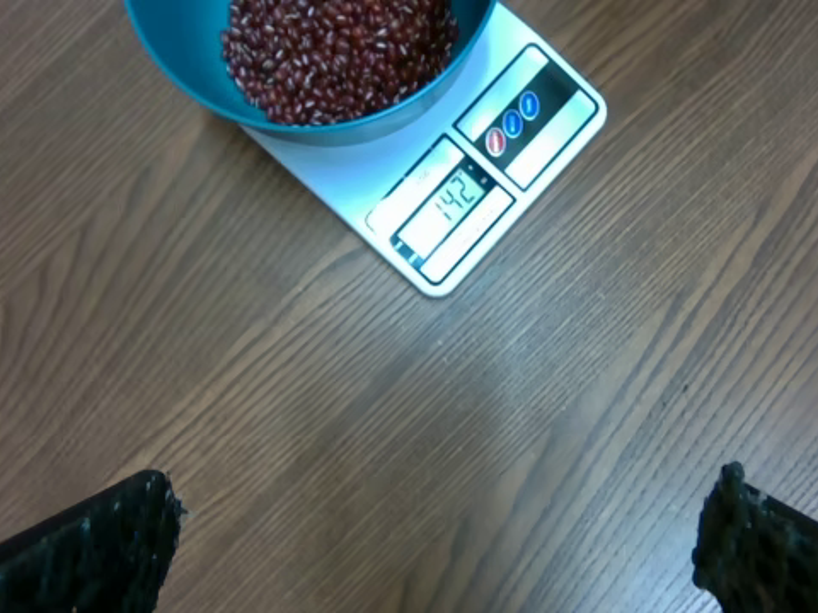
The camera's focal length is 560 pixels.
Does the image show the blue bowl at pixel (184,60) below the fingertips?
No.
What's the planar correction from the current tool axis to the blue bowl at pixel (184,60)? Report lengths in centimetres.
Left: 12.3 cm, up: 6.3 cm.
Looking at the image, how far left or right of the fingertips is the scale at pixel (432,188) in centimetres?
Left: 0.9 cm.
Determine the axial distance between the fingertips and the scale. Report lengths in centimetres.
Approximately 23.8 cm.
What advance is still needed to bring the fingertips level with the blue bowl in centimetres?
Approximately 21.1 cm.
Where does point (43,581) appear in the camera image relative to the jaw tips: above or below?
Below.
